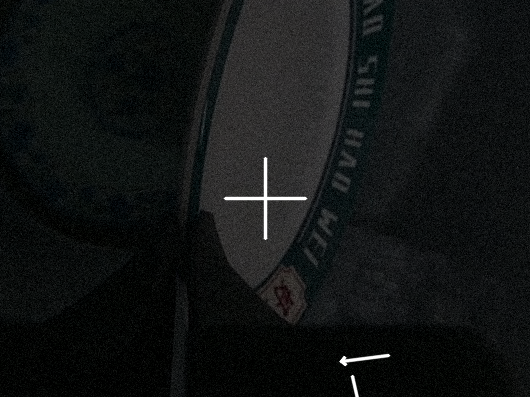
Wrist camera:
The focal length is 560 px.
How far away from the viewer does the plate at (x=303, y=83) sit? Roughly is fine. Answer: 0.23 m
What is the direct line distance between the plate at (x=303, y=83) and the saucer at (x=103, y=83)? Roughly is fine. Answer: 0.09 m
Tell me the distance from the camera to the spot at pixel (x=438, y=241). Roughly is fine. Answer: 0.39 m
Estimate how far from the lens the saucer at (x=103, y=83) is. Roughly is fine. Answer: 0.24 m
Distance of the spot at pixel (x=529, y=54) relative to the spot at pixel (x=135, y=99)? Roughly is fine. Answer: 0.27 m
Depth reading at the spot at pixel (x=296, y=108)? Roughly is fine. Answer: 0.23 m
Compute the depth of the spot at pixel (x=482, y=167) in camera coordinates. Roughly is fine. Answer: 0.38 m
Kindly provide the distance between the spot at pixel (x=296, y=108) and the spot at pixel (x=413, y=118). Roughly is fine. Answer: 0.19 m
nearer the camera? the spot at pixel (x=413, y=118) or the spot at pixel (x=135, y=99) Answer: The spot at pixel (x=135, y=99)
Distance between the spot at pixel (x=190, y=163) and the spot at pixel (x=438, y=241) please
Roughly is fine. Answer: 0.29 m
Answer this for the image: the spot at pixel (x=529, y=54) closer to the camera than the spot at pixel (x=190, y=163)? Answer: No
